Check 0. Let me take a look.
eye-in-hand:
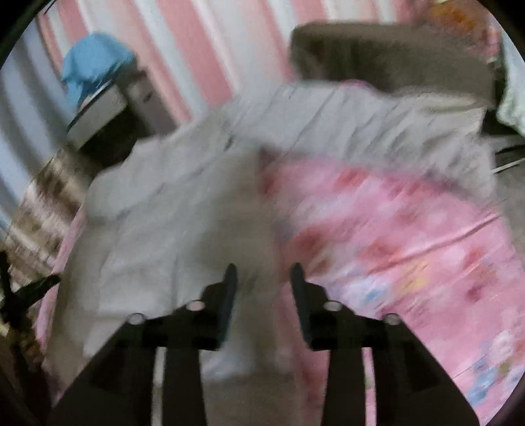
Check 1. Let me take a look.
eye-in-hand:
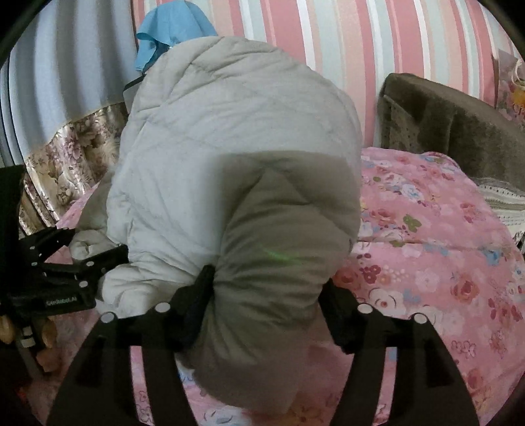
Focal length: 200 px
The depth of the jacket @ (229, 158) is 10.0 cm.
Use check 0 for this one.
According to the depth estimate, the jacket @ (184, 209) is 21.0 cm from the camera.
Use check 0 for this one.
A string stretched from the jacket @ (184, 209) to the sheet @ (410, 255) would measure 22.4 cm.
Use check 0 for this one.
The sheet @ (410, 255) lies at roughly 12.8 cm from the camera.
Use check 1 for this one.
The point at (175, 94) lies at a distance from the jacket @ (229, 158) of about 6.9 cm.
